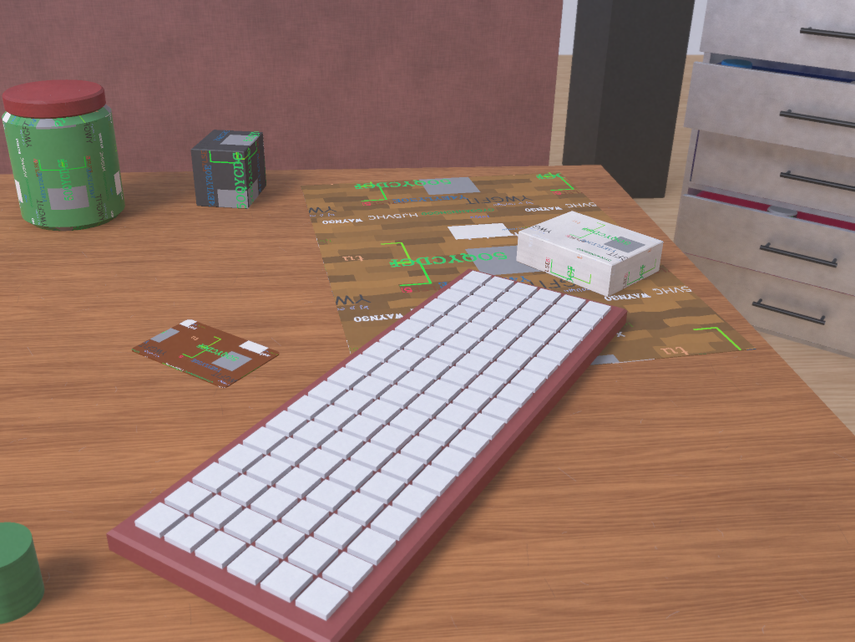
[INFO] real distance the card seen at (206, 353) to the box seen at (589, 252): 11.8 inches
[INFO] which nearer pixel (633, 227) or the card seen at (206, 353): the card seen at (206, 353)
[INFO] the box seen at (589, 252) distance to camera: 26.9 inches
